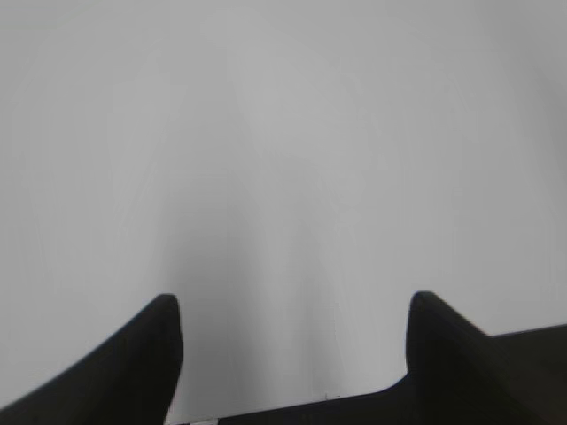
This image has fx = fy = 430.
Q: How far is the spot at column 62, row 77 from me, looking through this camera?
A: 15.2 inches
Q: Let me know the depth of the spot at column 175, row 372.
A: 4.5 inches
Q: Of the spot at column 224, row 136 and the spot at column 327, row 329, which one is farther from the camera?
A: the spot at column 224, row 136
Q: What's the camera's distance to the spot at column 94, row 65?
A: 15.3 inches
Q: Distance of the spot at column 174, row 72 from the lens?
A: 15.1 inches
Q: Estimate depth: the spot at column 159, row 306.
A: 4.3 inches
